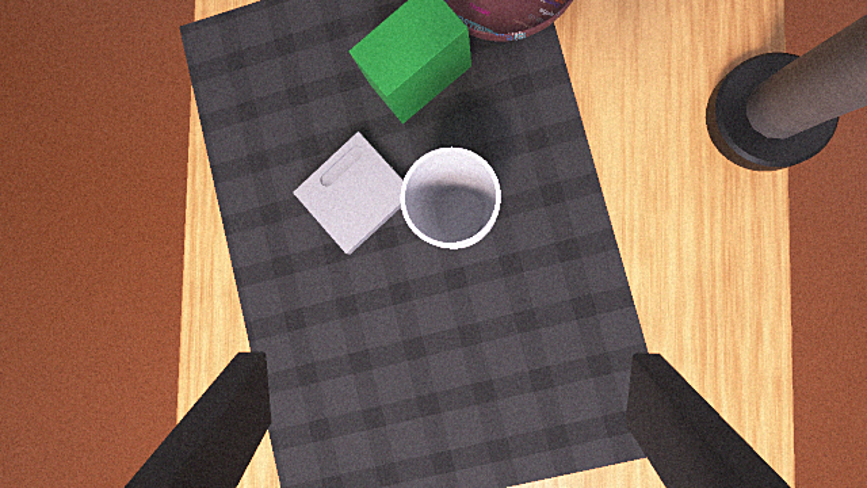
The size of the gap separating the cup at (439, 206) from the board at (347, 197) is 1.7 centimeters.
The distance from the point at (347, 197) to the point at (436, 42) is 14.4 centimeters.
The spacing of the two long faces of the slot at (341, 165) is 1.2 centimeters.
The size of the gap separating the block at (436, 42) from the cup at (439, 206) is 6.2 centimeters.
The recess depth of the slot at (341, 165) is 0.3 centimeters.
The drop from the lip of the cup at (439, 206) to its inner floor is 9.8 centimeters.
